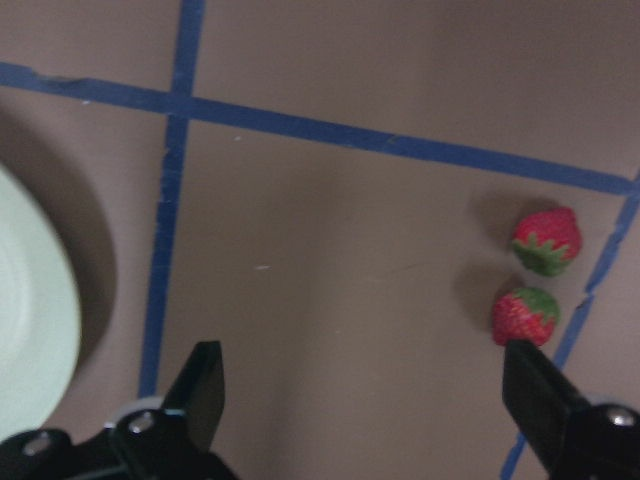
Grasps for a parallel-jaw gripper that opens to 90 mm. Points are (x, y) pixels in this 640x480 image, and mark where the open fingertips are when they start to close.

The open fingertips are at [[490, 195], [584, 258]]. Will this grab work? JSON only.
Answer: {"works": true}

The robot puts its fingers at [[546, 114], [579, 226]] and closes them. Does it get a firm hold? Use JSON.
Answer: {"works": false, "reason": "slips"}

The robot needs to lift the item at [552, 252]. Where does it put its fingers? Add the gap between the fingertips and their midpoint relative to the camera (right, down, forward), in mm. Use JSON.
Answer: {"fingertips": [[515, 184], [554, 283]], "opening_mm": 63, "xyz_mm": [107, -1, 242]}

